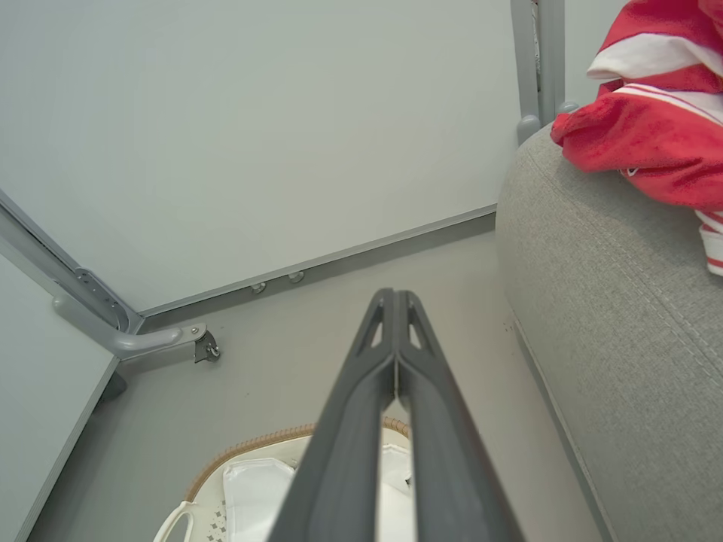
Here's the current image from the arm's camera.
Input: Which one is deeper in the image, point (x=578, y=357) or point (x=80, y=315)? Tell me briefly.
Output: Point (x=80, y=315) sits farther back.
Input: Which one is deeper in the image, point (x=125, y=197) or point (x=538, y=96)? Tell me briefly.
Output: Point (x=125, y=197) sits farther back.
Input: What is the distance between point (x=125, y=197) and point (x=80, y=315), measured point to point? (in m) Tell me briefly.
Output: Around 0.24 meters.
Input: What's the depth of point (x=166, y=208) in this frame? (in m) Tell me briefly.
Output: Close to 0.70 meters.
Input: Depth reading at point (x=286, y=129)? (in m) Tell me briefly.
Output: Estimated at 0.62 meters.
Input: Estimate the distance between the camera and point (x=186, y=467). (in m) Tell me briefly.
Output: The depth is 0.61 meters.
